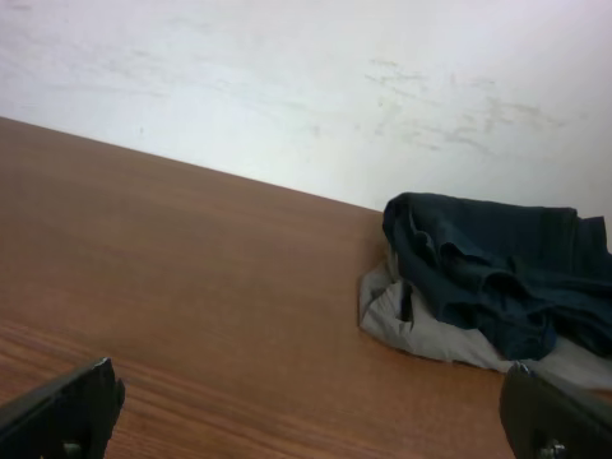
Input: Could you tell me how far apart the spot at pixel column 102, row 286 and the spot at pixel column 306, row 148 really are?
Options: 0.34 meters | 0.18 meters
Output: 0.34 meters
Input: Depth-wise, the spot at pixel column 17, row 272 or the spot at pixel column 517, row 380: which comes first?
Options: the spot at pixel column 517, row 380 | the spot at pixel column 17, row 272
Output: the spot at pixel column 517, row 380
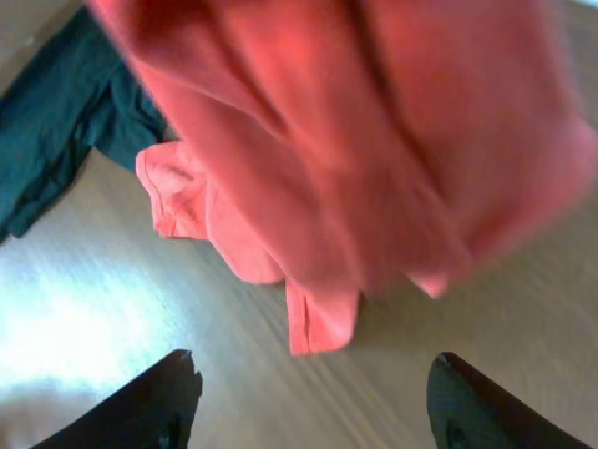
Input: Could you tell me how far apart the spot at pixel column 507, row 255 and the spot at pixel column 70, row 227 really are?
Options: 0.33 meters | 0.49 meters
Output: 0.49 meters
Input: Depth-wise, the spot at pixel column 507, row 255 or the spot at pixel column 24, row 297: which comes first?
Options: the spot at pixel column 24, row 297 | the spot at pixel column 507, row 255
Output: the spot at pixel column 507, row 255
